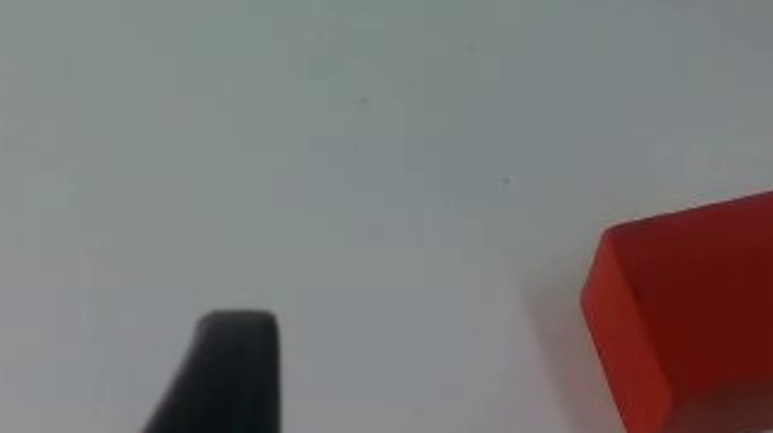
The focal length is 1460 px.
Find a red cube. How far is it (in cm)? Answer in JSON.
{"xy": [709, 309], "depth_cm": 37.8}
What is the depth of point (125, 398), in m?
0.420
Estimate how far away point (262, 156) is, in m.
0.464
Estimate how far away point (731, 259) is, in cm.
38.5
